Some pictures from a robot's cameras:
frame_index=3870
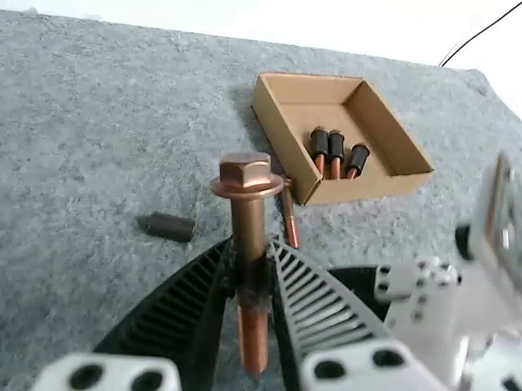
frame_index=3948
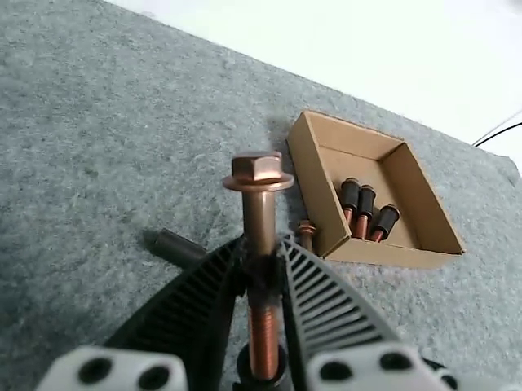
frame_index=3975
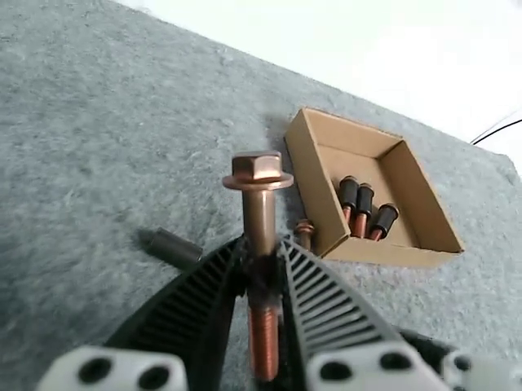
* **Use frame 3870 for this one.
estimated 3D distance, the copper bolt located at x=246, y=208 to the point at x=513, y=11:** 0.764 meters
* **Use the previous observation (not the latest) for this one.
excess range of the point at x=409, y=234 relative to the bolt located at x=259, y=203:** 0.298 meters
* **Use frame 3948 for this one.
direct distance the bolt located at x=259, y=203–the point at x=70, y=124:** 0.238 meters
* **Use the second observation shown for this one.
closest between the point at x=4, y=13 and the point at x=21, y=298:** the point at x=21, y=298
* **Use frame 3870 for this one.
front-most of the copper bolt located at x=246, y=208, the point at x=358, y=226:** the copper bolt located at x=246, y=208
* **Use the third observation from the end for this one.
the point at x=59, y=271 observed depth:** 0.251 meters
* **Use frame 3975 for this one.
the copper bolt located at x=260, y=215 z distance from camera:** 0.109 meters
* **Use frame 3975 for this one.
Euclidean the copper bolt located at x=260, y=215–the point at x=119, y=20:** 0.372 meters
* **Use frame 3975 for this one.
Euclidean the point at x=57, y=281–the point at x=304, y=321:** 0.179 meters
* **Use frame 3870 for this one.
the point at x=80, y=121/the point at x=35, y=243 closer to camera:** the point at x=35, y=243
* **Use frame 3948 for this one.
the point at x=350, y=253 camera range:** 0.321 meters
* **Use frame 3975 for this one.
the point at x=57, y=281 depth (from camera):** 0.211 meters
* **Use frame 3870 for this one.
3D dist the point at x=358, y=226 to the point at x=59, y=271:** 0.256 meters
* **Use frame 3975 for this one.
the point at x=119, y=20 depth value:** 0.390 meters
